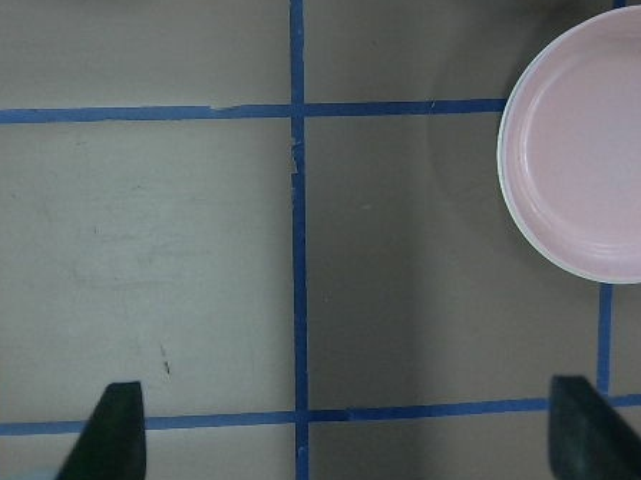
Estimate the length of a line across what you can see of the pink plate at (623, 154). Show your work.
True span ~ 20.0 cm
Edges: (621, 9), (621, 281)
Span in the image = 281 - 9 = 272 px
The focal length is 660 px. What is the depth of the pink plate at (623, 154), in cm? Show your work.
Depth = focal length * true span / span in the image = 660 * 20.0 / 272 = 48.5 cm
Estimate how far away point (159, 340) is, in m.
0.51
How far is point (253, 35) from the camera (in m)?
0.49
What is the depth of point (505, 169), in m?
0.48
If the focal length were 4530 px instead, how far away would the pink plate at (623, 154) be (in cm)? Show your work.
Depth = focal length * true span / span in the image = 4530 * 20.0 / 272 = 333.1 cm
